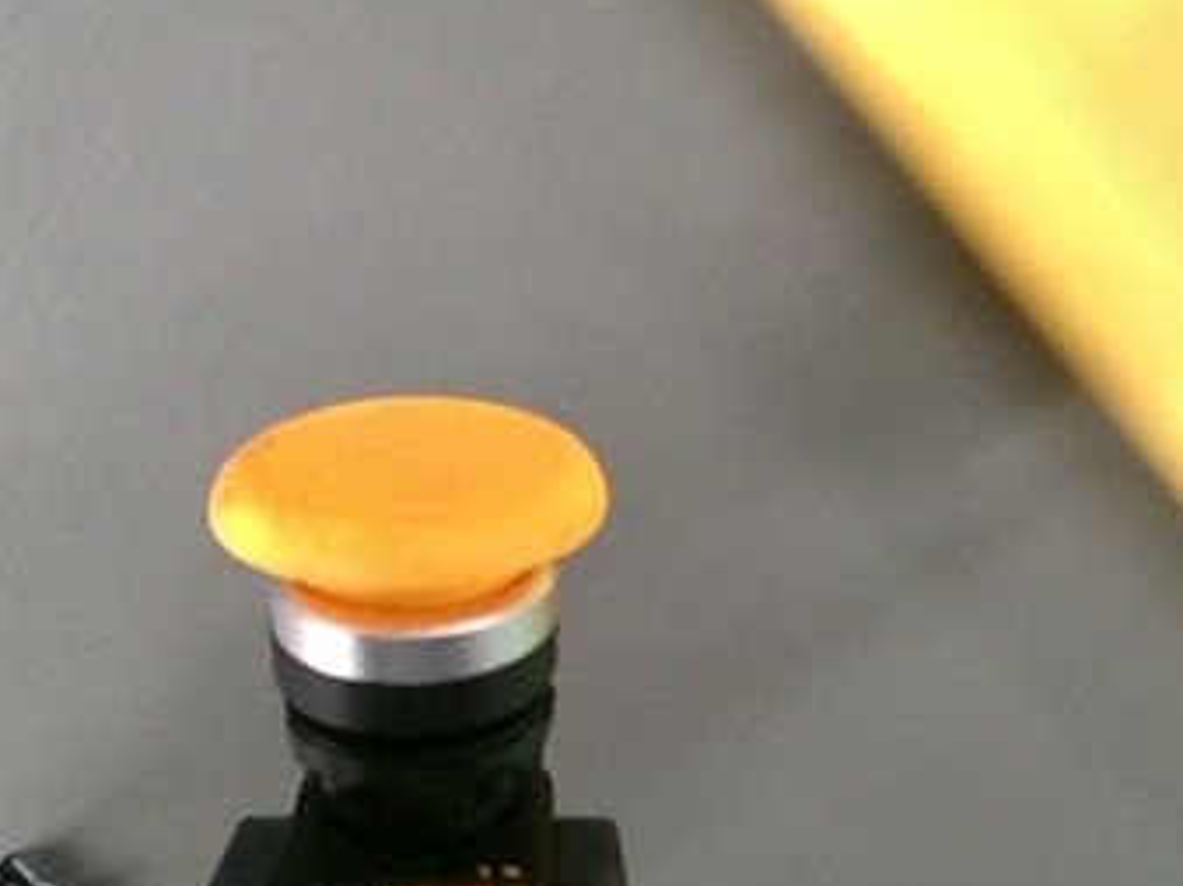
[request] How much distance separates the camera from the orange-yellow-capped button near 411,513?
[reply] approximately 12.7 centimetres
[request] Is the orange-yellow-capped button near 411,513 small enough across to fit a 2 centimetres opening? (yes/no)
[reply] no
